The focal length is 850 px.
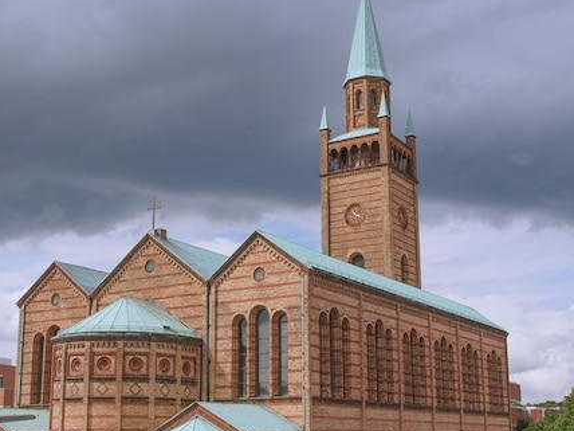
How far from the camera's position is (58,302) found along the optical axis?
4549 centimetres

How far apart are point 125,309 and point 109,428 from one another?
5440 mm

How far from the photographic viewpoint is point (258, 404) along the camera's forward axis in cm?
3772

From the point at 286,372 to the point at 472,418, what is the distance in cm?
2215

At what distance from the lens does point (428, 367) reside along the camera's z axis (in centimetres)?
4938

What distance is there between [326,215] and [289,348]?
84.0 feet

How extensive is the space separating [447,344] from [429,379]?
14.3 ft

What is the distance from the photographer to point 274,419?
120 ft

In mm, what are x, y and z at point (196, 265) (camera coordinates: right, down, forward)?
(-4470, 2454, 41607)

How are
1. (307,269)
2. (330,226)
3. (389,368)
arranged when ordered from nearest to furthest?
(307,269), (389,368), (330,226)

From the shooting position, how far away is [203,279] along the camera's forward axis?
4032 cm

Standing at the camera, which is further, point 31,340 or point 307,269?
point 31,340

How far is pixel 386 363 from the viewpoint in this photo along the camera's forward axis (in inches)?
1755

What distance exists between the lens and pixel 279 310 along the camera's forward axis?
38.3 meters

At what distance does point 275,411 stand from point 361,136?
29193mm

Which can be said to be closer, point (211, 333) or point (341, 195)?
point (211, 333)

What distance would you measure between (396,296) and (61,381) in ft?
61.3

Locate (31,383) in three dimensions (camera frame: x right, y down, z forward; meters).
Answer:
(-13.94, 9.15, 45.62)

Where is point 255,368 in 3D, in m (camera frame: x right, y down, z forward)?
(-1.45, 7.03, 38.66)

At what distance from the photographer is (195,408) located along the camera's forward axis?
114 feet

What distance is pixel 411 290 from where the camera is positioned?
172 ft

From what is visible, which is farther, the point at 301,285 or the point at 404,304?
the point at 404,304

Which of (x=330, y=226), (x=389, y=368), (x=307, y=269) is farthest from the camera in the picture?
(x=330, y=226)
